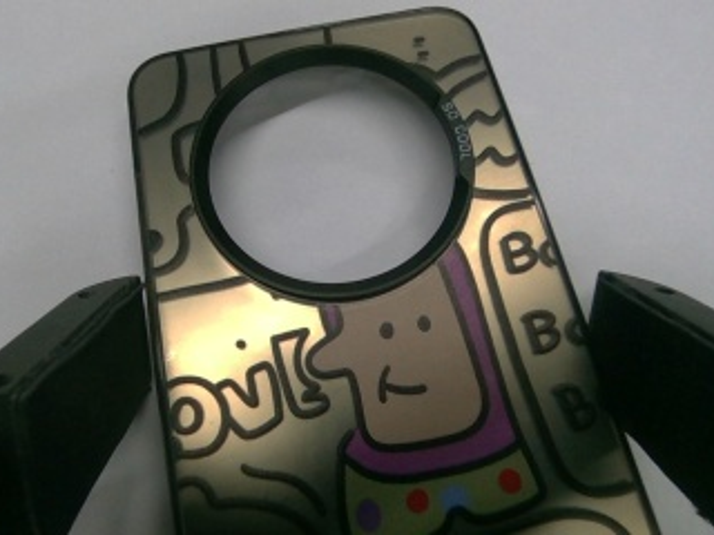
Looking through the camera, the surface at (543, 328) is about 3.6 inches away.
The range from the camera to the surface at (360, 255) is 4.1 inches.
The depth of the surface at (476, 393) is 3.4 inches.
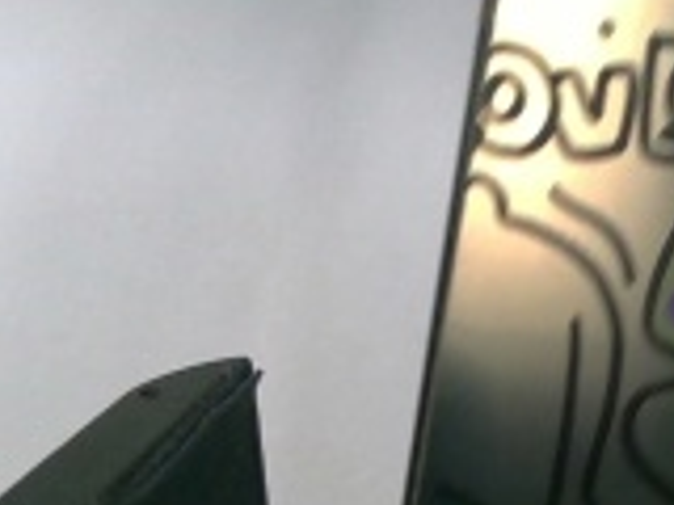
Looking through the camera, the surface at (608, 364) is about 4.4 inches away.
The range from the camera to the surface at (82, 385) is 8.7 inches.
The depth of the surface at (204, 195) is 9.5 inches.
